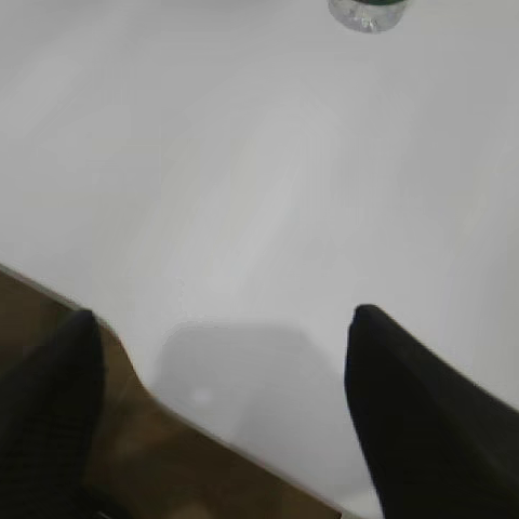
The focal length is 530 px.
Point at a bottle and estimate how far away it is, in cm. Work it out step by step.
Location: (361, 15)
Opposite edges: (333, 16), (401, 16)
Size in the image = 401 - 333 = 68 px
Physical size ≈ 4.8 cm
Depth = focal length × physical size / size in the image = 530 × 4.8 / 68 = 37.4 cm
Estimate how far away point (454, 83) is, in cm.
36.5
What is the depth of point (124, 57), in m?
0.37
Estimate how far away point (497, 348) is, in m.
0.28
